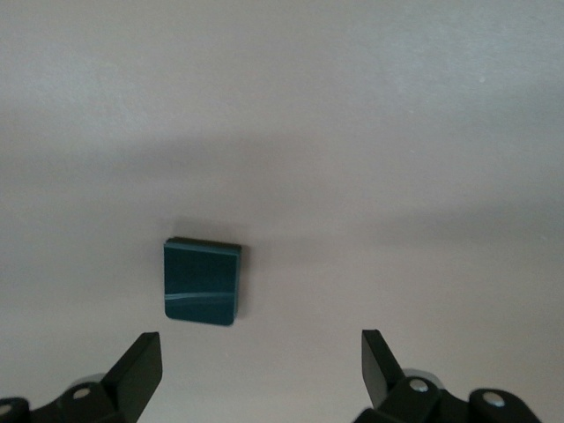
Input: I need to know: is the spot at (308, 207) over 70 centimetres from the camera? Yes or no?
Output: no
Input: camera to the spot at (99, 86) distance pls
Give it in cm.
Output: 29 centimetres
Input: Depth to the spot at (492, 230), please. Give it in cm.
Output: 30 centimetres
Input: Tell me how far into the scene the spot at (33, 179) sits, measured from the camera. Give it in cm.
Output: 32 centimetres
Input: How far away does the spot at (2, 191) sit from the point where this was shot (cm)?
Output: 32 centimetres
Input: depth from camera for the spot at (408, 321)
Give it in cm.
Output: 34 centimetres
